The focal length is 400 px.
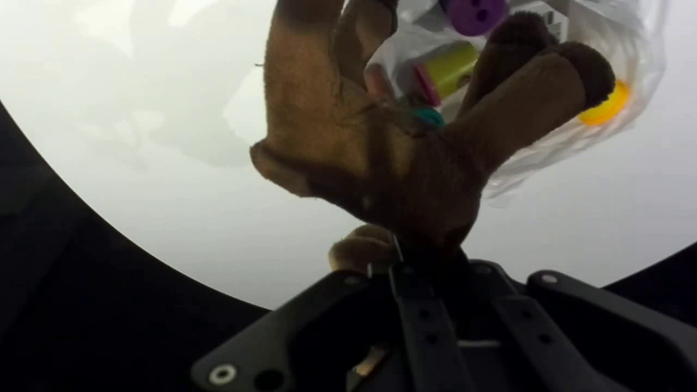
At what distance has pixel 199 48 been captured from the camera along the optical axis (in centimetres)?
40.7

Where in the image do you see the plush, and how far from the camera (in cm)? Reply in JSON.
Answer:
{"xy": [337, 135], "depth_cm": 13.1}

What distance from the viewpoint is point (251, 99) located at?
0.448 m

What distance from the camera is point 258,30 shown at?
39.6cm

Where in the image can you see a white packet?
(552, 24)

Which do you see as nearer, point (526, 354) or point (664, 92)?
point (526, 354)

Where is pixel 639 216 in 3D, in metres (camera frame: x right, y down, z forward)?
(0.424, 0.027, 0.586)

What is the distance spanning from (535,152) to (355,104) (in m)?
0.412

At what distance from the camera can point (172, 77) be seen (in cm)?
42.6

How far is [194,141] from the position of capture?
1.592ft

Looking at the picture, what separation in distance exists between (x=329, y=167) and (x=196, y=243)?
54.0 centimetres

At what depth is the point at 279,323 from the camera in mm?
100

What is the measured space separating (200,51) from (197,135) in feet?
0.351

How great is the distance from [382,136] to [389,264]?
0.146ft

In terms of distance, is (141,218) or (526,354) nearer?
(526,354)

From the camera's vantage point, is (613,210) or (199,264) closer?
(613,210)

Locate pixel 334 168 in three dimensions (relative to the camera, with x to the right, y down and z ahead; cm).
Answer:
(-0.5, -1.0, 13.5)

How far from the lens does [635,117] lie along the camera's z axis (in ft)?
1.531

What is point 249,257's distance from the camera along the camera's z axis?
64.3cm
